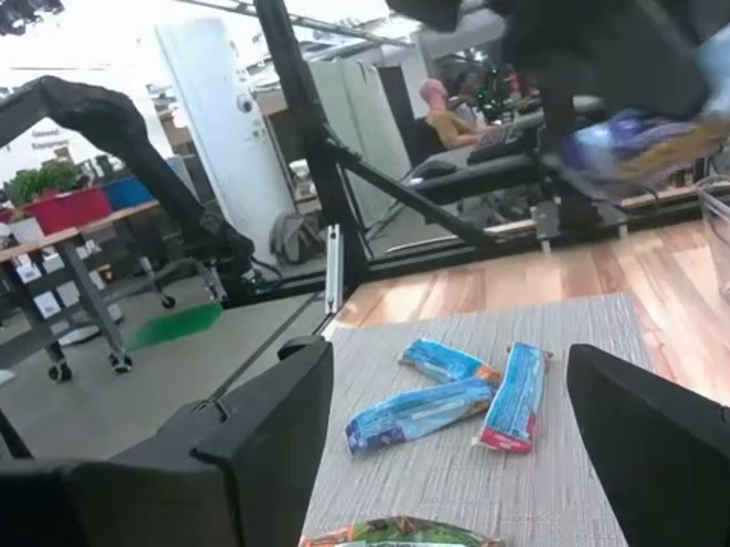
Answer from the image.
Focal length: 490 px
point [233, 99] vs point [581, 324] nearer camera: point [581, 324]
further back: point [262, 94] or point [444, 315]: point [262, 94]
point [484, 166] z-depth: 1.132 m
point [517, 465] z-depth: 0.329 m
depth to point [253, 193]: 3.843 m
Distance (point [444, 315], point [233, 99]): 3.681 m
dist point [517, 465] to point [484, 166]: 0.905 m
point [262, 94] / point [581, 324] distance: 3.927 m
